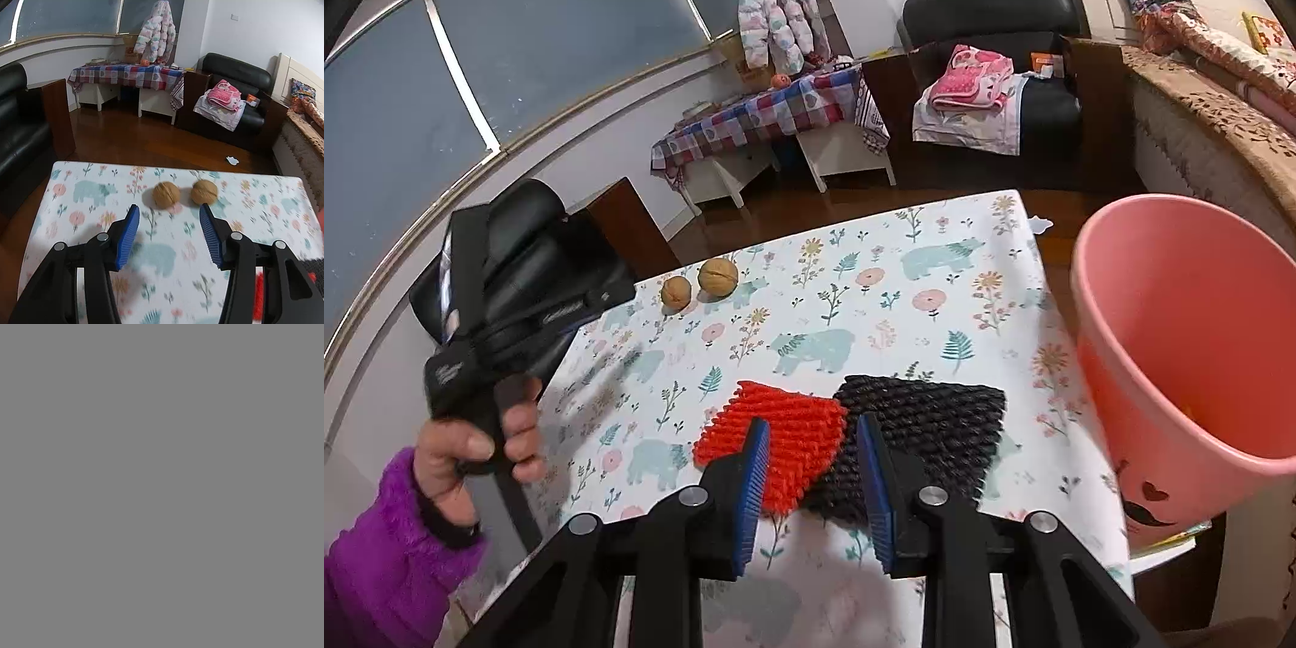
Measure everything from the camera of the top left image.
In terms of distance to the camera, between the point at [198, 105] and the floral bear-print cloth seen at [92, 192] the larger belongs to the point at [198, 105].
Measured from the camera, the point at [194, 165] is 104.5cm away.
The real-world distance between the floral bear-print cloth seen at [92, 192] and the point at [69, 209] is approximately 4.2cm.
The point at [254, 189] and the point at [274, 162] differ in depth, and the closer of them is the point at [254, 189].
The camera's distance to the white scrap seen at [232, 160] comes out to 111.0cm.
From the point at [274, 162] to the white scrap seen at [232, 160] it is 45.2cm.
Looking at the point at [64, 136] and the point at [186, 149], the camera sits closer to the point at [64, 136].
